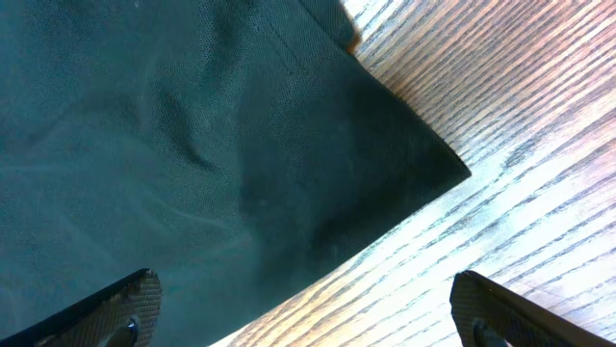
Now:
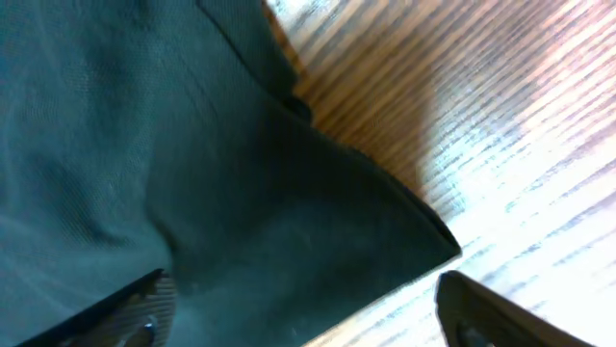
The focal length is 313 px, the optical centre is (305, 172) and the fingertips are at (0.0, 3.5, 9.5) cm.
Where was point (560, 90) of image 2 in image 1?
[544, 69]
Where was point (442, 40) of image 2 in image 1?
[454, 32]
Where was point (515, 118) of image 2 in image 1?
[510, 90]
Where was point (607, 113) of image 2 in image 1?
[582, 87]
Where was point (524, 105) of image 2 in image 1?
[517, 80]
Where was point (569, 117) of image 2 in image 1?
[552, 90]
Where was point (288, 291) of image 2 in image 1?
[332, 214]
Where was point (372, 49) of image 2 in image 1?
[404, 39]
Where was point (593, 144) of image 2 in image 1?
[572, 111]
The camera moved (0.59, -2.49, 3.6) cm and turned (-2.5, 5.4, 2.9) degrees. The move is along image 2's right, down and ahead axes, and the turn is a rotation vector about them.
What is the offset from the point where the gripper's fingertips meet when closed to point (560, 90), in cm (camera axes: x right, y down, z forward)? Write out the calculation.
Match in image 1: (544, 69)
Lens distortion: small
Corrected for the turn = (544, 69) rotated by (2.5, -5.4, -2.9) degrees = (498, 50)
Parallax in x = 498 − 560 = -62 px
Pixels from centre = 498 − 305 = 193 px
Depth = (focal length × move right − pixels from centre × move ahead) ÷ parallax = (313 × 0.59 − 193 × 3.6) ÷ (-62) = (184.67 − 694.8) ÷ (-62) = -510.13 ÷ (-62) = 8.2 cm
Right of the camera = (x − centre x) × depth ÷ focal length = (560 − 305) × 8.2 ÷ 313 = 6.7 cm
Down from the camera = (y − centre y) × depth ÷ focal length = (90 − 172) × 8.2 ÷ 313 = -2.1 cm
From the fingertips = (right, down, depth) − fingertips = (6.7, -2.1, 8.2) − (0.0, 3.5, 9.5) = (6.7, -5.6, -1.3) cm
Is that point where the fingertips would close? no
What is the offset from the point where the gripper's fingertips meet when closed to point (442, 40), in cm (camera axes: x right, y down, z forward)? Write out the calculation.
Match in image 1: (454, 32)
Lens distortion: small
Corrected for the turn = (454, 32) rotated by (2.5, -5.4, -2.9) degrees = (415, 14)
Parallax in x = 415 − 442 = -27 px
Pixels from centre = 415 − 305 = 110 px
Depth = (focal length × move right − pixels from centre × move ahead) ÷ parallax = (313 × 0.59 − 110 × 3.6) ÷ (-27) = (184.67 − 396) ÷ (-27) = -211.33 ÷ (-27) = 7.8 cm
Right of the camera = (x − centre x) × depth ÷ focal length = (442 − 305) × 7.8 ÷ 313 = 3.4 cm
Down from the camera = (y − centre y) × depth ÷ focal length = (40 − 172) × 7.8 ÷ 313 = -3.3 cm
From the fingertips = (right, down, depth) − fingertips = (3.4, -3.3, 7.8) − (0.0, 3.5, 9.5) = (3.4, -6.8, -1.7) cm
Is that point where the fingertips would close? no
